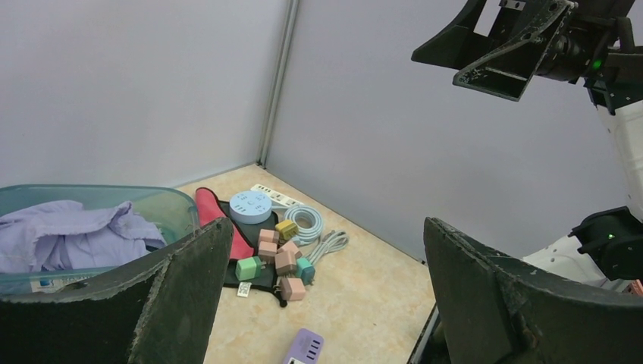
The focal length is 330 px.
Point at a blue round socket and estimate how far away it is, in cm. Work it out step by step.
Location: (251, 206)
Endpoints: (230, 207), (271, 207)
Span in the image = 271 - 230 = 41 px
Real span ≈ 10.5 cm
Depth = focal length · real span / span in the image = 330 · 10.5 / 41 = 84.5 cm
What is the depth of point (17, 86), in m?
0.548
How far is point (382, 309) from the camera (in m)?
0.708
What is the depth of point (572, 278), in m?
0.480
